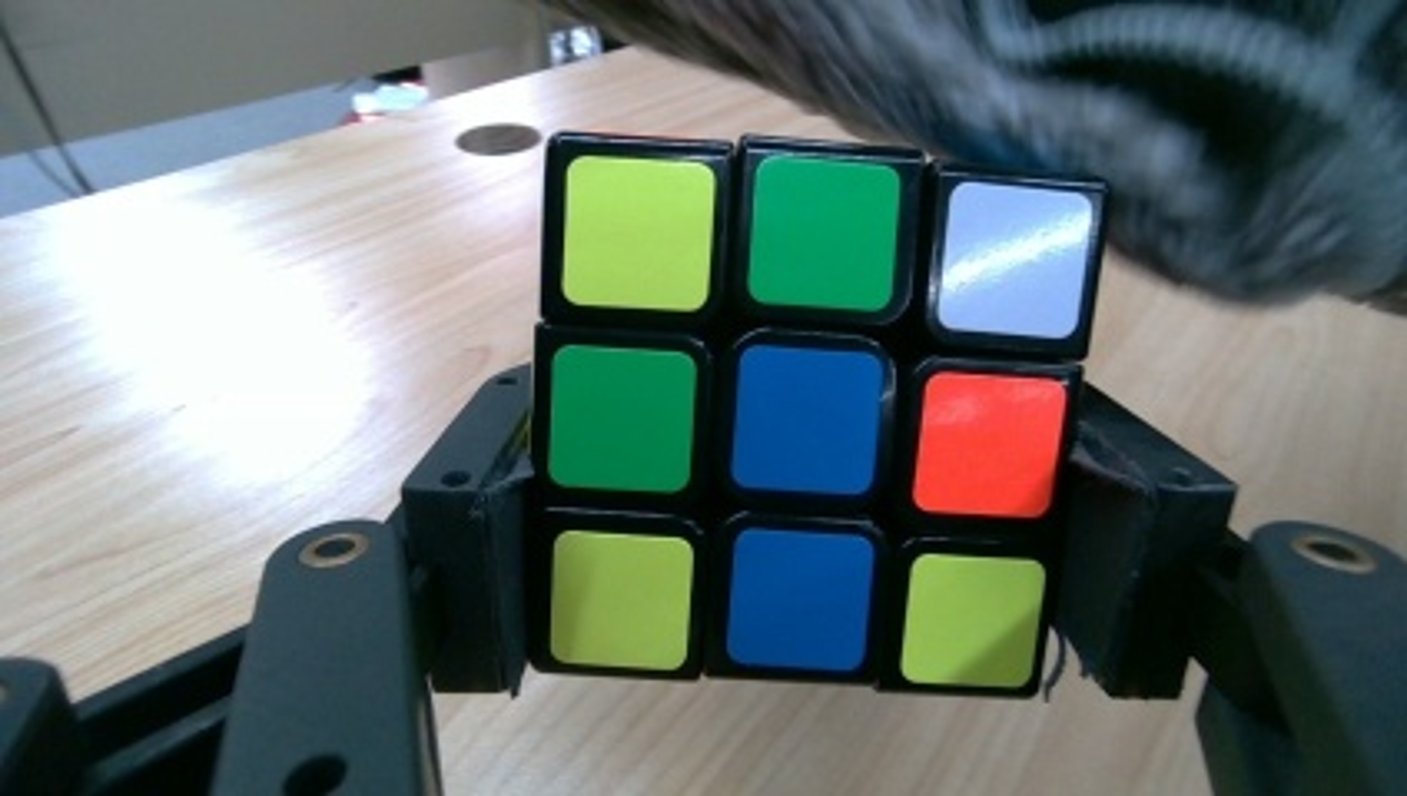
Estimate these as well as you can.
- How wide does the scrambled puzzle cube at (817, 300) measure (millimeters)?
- About 58 mm across.
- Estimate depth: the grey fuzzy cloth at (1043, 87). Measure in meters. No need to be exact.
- About 0.09 m from the camera.
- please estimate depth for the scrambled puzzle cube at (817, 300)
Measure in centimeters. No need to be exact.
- The scrambled puzzle cube at (817, 300) sits about 8 cm away.
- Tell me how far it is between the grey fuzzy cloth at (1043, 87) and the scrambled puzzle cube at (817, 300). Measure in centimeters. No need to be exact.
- Estimated: 5 cm.
